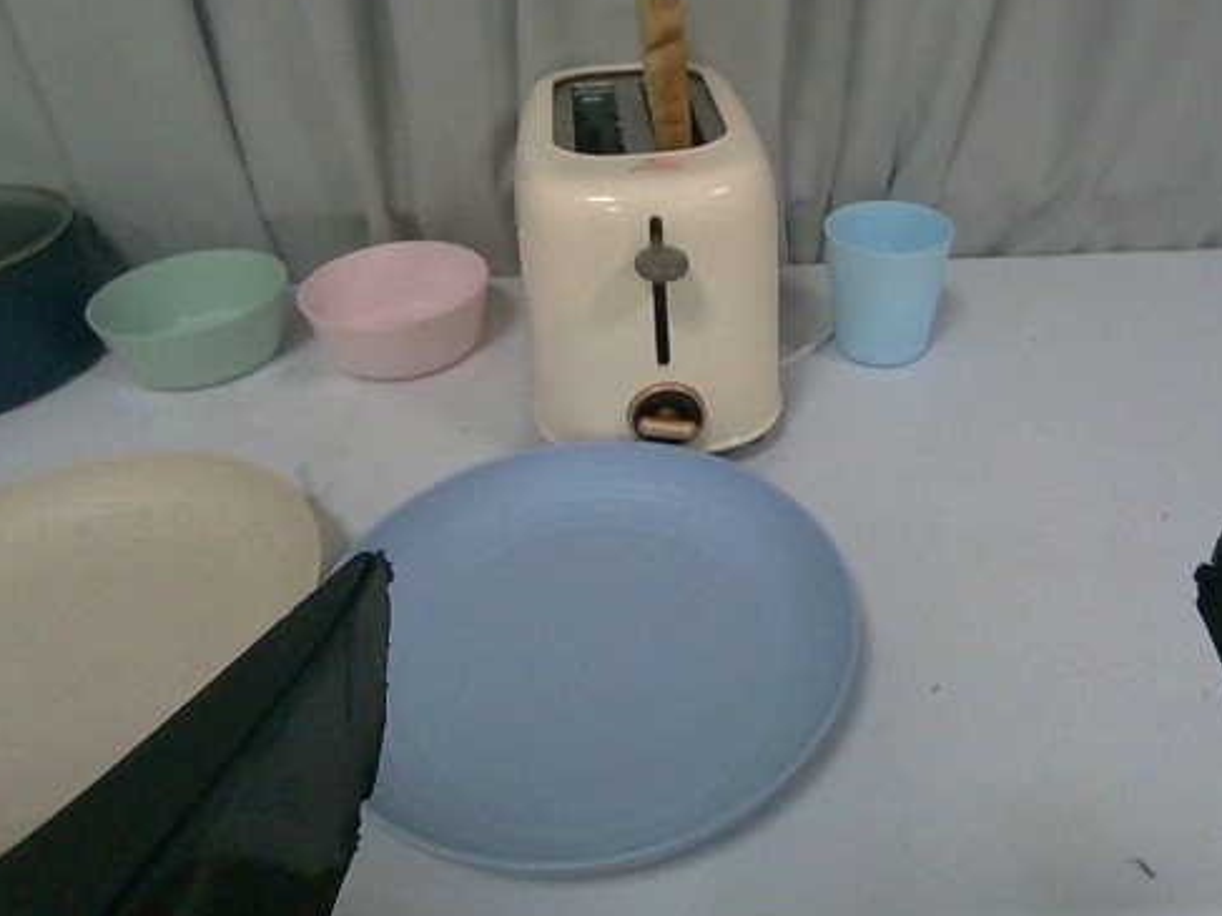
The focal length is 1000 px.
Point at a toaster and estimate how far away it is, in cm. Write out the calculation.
Pixel: (651, 247)
Edges: (524, 259), (777, 256)
Size in the image = √((777 − 524)² + (259 − 256)²) = 253 px
True size ≈ 12.4 cm
Depth = focal length × true size ÷ size in the image = 1000 × 12.4 ÷ 253 = 49.0 cm
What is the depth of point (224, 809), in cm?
6.9
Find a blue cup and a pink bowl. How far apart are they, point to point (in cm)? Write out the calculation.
Blue cup: pixel (871, 232), depth ≈ 63.3 cm
Pink bowl: pixel (400, 335), depth ≈ 59.3 cm
Gap in the image plane ≈ 29.5 cm
Depth gap = 63.3 − 59.3 = 4.0 cm
Distance = √(gap in the image plane² + depth gap²) = √(29.5² + 4.0²) = 29.8 cm
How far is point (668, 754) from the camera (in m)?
0.378
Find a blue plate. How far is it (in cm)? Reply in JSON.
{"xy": [628, 621], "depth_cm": 43.6}
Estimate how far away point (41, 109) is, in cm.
64.0
